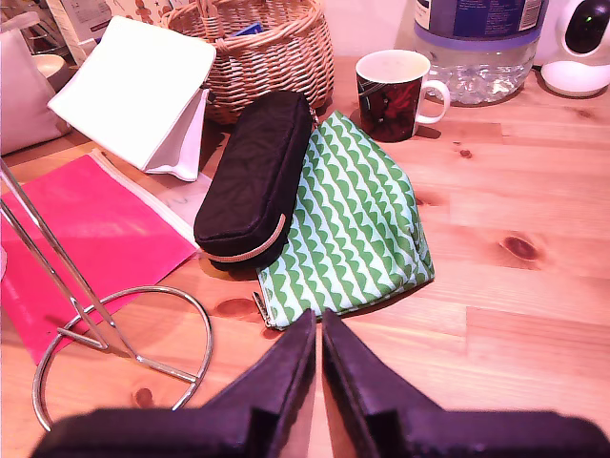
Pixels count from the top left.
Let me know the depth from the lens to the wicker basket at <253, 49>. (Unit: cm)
around 47.6 cm
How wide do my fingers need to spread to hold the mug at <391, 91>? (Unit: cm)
around 9.6 cm
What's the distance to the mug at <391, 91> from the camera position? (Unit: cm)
around 46.3 cm
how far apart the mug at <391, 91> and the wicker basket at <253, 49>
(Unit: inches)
around 6.2 in
